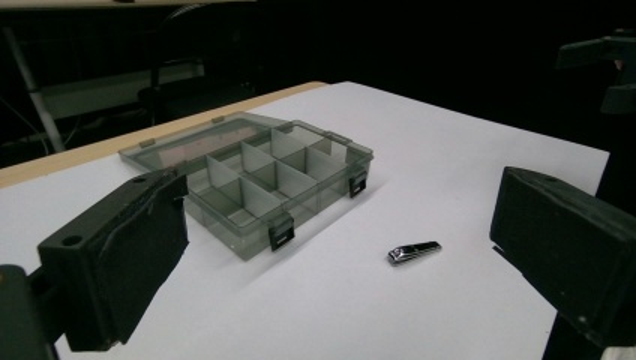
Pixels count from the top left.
**Question:** What is the depth value of point (36,143)? Use a full sentence.
**Answer:** Point (36,143) lies at roughly 55.4 inches from the camera.

**Question:** So how far away from us is point (2,234) in this picture? Use a full sentence.
**Answer:** Along the camera's viewing axis, point (2,234) is 11.7 inches out.

**Question:** Would point (453,135) be more than 9 inches from the camera in this shot?
**Answer:** yes

**Question:** Compare point (594,174) with point (191,303): which one is closer to the camera? Use a full sentence.
**Answer:** The nearer to the camera, of point (594,174) and point (191,303), is point (191,303).

**Question:** Distance of point (171,341) from the lens? Use a full sentence.
**Answer:** From the viewpoint of this photo, point (171,341) is 8.8 inches away.

**Question:** Can you tell if point (11,216) is more than 20 inches away from the camera?
**Answer:** no

